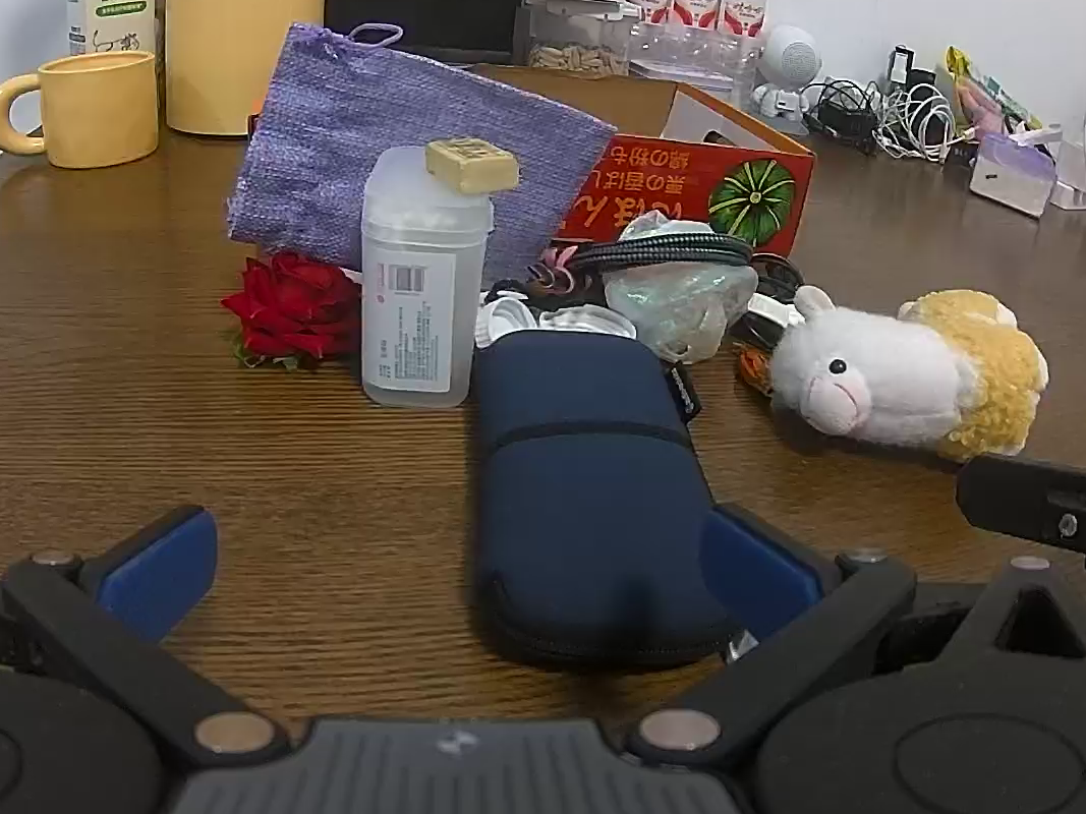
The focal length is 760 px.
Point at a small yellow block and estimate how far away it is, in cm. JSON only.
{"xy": [472, 166], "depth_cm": 24.3}
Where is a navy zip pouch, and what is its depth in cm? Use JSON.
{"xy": [587, 489], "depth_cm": 20.3}
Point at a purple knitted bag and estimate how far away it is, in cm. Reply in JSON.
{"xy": [346, 127], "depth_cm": 27.9}
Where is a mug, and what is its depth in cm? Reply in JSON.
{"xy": [89, 108], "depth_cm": 49.7}
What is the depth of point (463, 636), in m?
0.19
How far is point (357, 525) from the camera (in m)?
0.22
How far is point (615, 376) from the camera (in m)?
0.25
